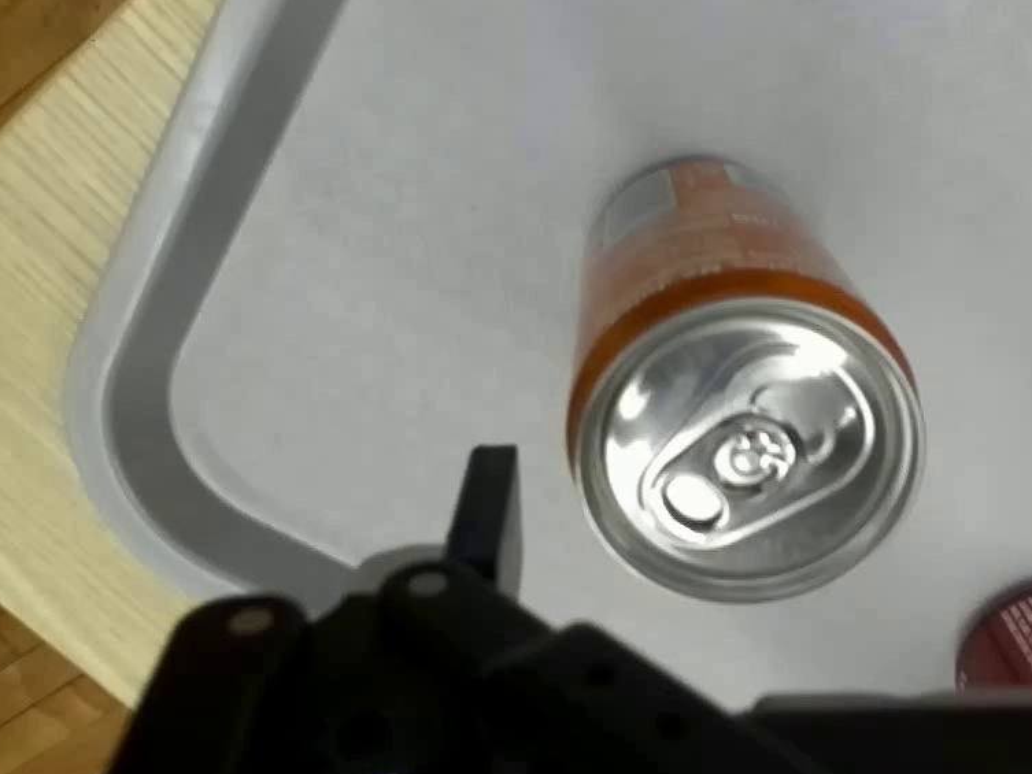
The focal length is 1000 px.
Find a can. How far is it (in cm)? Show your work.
Position in the image: (747, 441)
Endpoints: (581, 497), (851, 288)
Apparent size = sqrt((851 - 581)^2 + (497 - 288)^2) = 341 px
True size: about 5.2 cm
Distance = focal length * true size / apparent size = 1000 * 5.2 / 341 = 15.2 cm
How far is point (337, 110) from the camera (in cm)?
23.6
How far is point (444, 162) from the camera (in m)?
0.241
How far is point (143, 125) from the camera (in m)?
0.241
